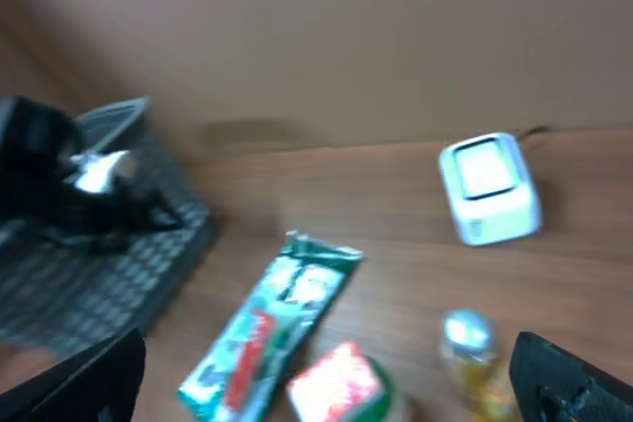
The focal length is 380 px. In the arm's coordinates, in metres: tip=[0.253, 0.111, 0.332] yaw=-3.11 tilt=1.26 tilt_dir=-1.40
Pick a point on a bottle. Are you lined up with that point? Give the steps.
Bottle: at (474, 352)
Spot straight below the gripper: below the image
Gap right in the image ≈ 0.028 m
Gap up in the image ≈ 0.081 m
Image right, in the arm's axes = (cos(yaw), sin(yaw)) = (cos(-3.11), sin(-3.11)) = (-1.000, -0.032)
Image up, in the arm's axes = (-sin(yaw), cos(yaw)) = (0.032, -1.000)
Move = gap right × image right + gap up × image up = 0.028 × (-1.000, -0.032) + 0.081 × (0.032, -1.000) = (-0.025, -0.082) m
Target = tip + move = (0.253, 0.111) + (-0.025, -0.082) = (0.228, 0.029) m
Length of the move = √((-0.025)² + (-0.082)²) = 0.086 m
Lined up (within 0.02 m)? 0.086 ≥ 0.02, so no
